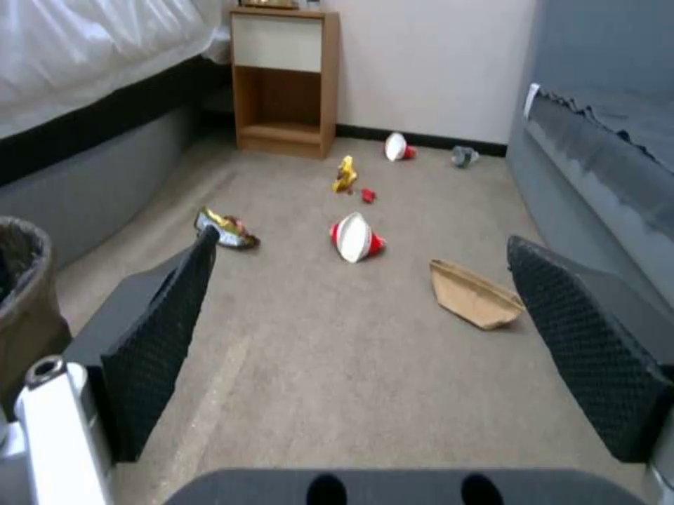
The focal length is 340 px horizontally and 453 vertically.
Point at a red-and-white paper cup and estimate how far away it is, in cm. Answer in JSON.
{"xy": [355, 238], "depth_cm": 90.0}
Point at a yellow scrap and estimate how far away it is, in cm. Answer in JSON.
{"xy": [345, 174], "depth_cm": 126.4}
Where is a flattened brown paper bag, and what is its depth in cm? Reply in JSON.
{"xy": [474, 294], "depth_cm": 75.2}
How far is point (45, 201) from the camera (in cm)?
75.1
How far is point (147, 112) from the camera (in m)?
1.038
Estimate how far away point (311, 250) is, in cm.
92.5
